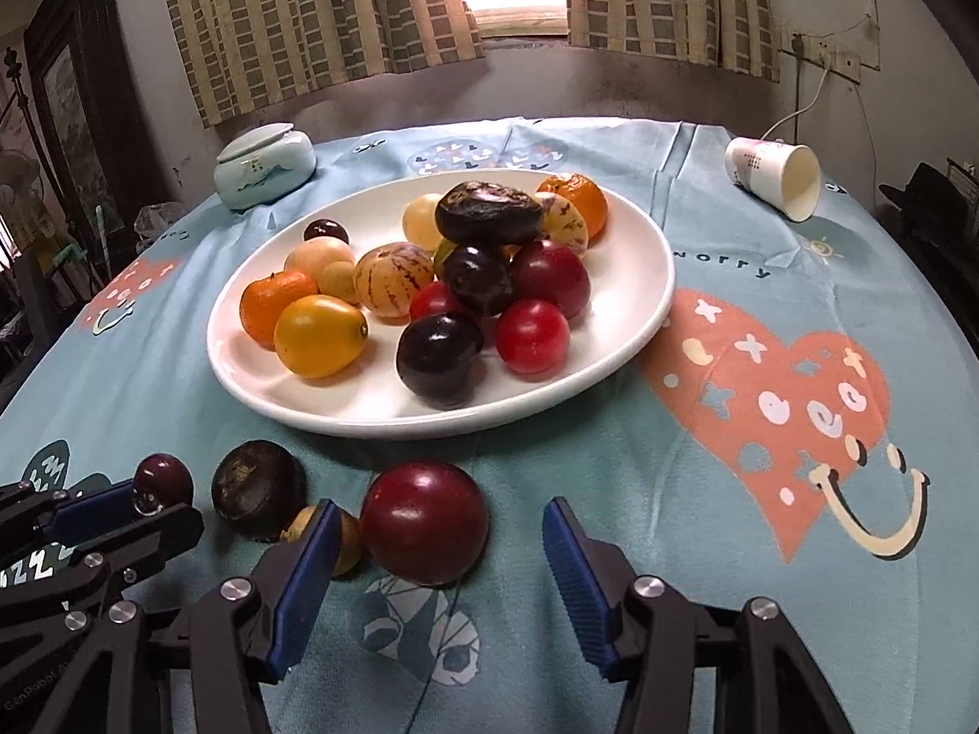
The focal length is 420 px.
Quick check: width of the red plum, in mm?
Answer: It measures about 40 millimeters.
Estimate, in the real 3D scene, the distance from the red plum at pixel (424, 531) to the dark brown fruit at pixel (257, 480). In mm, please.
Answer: 71 millimeters or so.
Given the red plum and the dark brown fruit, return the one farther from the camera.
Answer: The dark brown fruit.
